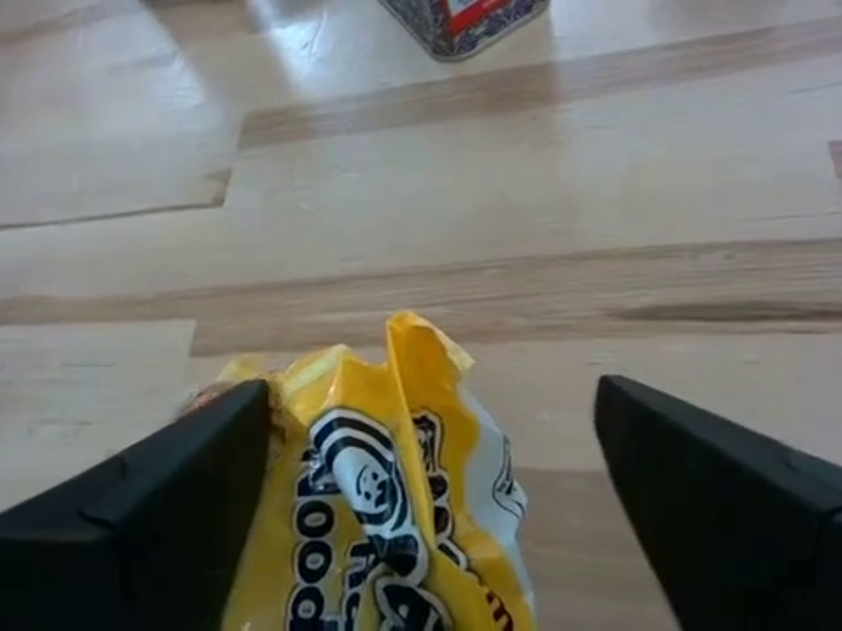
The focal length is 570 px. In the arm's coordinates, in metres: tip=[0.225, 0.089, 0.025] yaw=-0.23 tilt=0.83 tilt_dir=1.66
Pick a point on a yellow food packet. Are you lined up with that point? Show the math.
Yellow food packet: pixel (381, 551)
Where the gripper would land, going straight down: (447, 406)
Error right in the image ≈ -0.004 m
Error up in the image ≈ -0.026 m
Image right, in the arm's axes = (cos(yaw), sin(yaw)) = (cos(-0.23), sin(-0.23)) = (0.974, -0.228)
Image up, in the arm's axes = (-sin(yaw), cos(yaw)) = (0.228, 0.974)
Move = error right × image right + error up × image up = -0.004 × (0.974, -0.228) + (-0.026) × (0.228, 0.974) = (-0.010, -0.024) m
Goal = tip + move = (0.225, 0.089) + (-0.010, -0.024) = (0.215, 0.065) m
Distance to move = √((-0.010)² + (-0.024)²) = 0.026 m
Lined up (within 0.02 m)? 0.026 ≥ 0.02, so no
